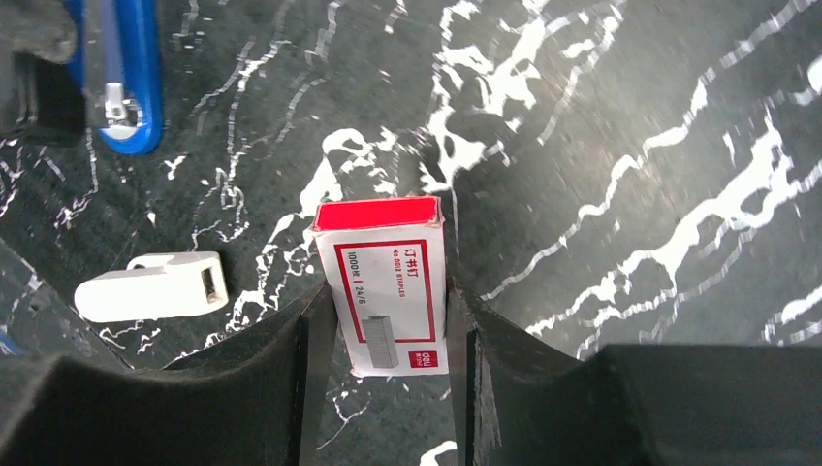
<question>Work out how far the box at (381, 245) is from the camera's viewpoint. A rough figure will do.</question>
<answer>12 centimeters</answer>
